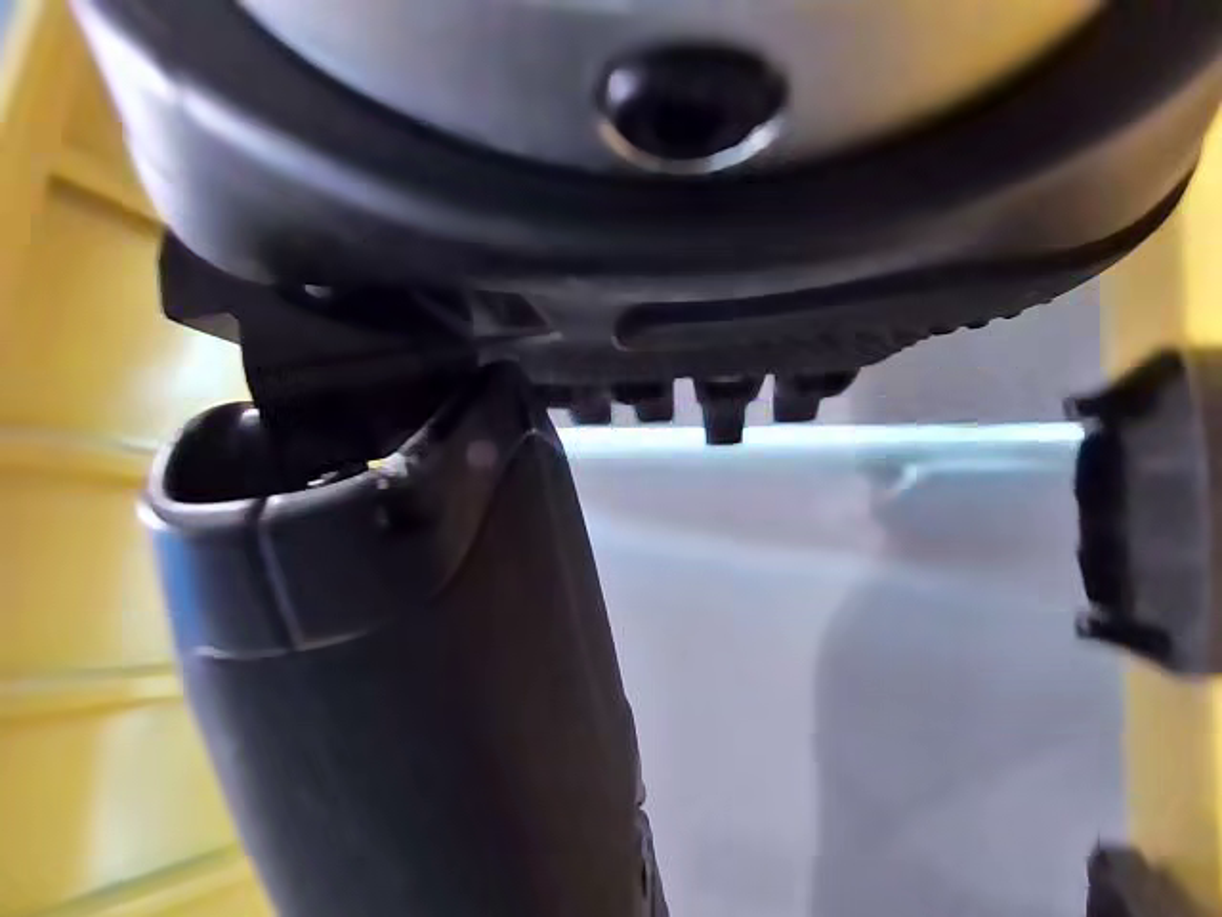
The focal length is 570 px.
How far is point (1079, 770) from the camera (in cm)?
14.3
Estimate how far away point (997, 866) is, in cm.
14.4
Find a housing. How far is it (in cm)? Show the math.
Pixel: (1146, 507)
Opposite edges: (1144, 360), (1144, 656)
Apparent size = 656 - 360 = 296 px
Real size ~ 4.7 cm
Distance = focal length * real size / apparent size = 570 * 4.7 / 296 = 9.1 cm
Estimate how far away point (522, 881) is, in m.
0.07
